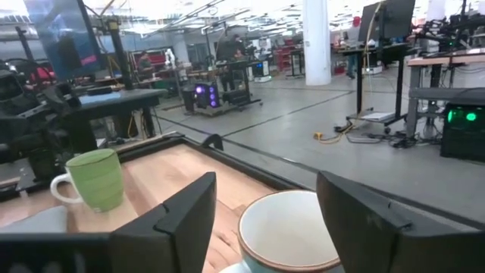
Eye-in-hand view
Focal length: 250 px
To move the green mug at (x=93, y=174) off the picture by the shortest route, should it be slid left or right?
left
If the teal mug at (x=283, y=236) were turned to face toward the green mug at (x=93, y=174), which way would it face in the image, right or left?
left
Suppose a cable pulls the green mug at (x=93, y=174) and the teal mug at (x=283, y=236) toward the lens at the same speed. Does the green mug at (x=93, y=174) arrive first?
no
Judging sizes from this photo as if everything were the same distance away, would you underestimate or overestimate the size of the green mug at (x=93, y=174) relative to the teal mug at (x=283, y=236)?
underestimate
